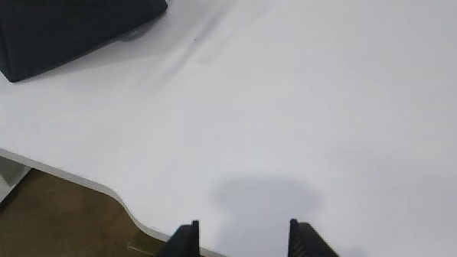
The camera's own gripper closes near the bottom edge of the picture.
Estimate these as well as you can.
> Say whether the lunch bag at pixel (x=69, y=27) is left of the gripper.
yes
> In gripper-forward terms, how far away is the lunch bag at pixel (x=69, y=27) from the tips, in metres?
about 0.364 m
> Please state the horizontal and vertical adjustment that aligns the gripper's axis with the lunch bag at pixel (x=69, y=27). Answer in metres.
left 0.190 m, then up 0.043 m
